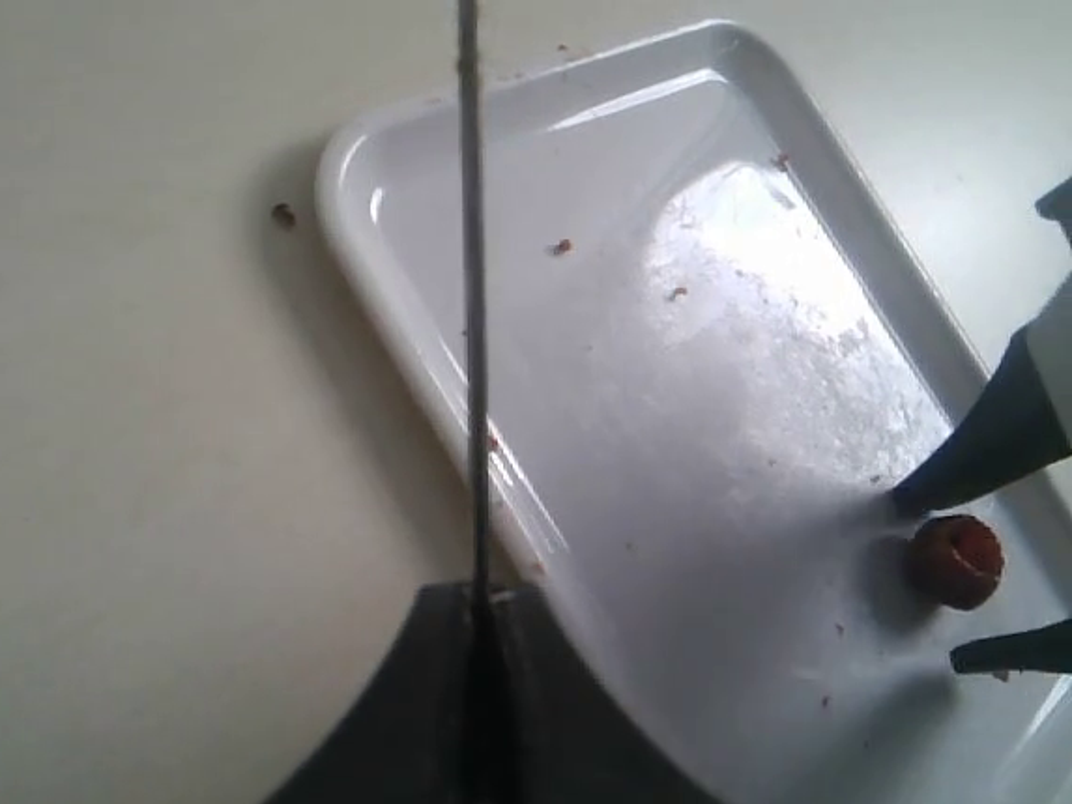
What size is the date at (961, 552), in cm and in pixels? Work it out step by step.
Physical size ≈ 2.6 cm
Edges: (927, 595), (984, 526)
Size in the image = √((984 − 927)² + (595 − 526)²) = 89 px
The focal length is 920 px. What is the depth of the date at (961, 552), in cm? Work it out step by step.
Distance = focal length × physical size / size in the image = 920 × 2.6 / 89 = 26.9 cm
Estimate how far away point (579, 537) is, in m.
0.228
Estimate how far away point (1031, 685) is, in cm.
28.4
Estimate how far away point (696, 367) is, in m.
0.263
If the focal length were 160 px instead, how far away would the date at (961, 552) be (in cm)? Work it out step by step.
Distance = focal length × physical size / size in the image = 160 × 2.6 / 89 = 4.7 cm
